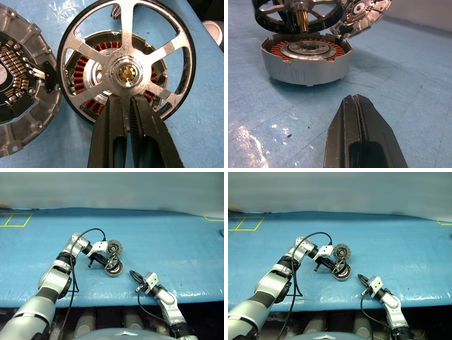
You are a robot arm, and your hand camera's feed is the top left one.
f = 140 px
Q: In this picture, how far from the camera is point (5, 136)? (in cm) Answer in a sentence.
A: Point (5, 136) appears at a camera distance of 7.5 cm.
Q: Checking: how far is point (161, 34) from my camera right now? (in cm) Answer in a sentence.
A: In camera coordinates, point (161, 34) has a depth of 18.3 cm.
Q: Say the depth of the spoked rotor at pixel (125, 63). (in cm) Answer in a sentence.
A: The z-distance from the camera to the spoked rotor at pixel (125, 63) is 8.3 cm.
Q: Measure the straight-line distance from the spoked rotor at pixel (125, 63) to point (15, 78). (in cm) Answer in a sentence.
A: Measured in 3D, the distance from the spoked rotor at pixel (125, 63) to point (15, 78) is 7.4 cm.
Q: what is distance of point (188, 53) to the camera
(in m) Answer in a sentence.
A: Point (188, 53) appears at a camera distance of 0.085 m.
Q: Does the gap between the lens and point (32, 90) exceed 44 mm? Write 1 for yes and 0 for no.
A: 1
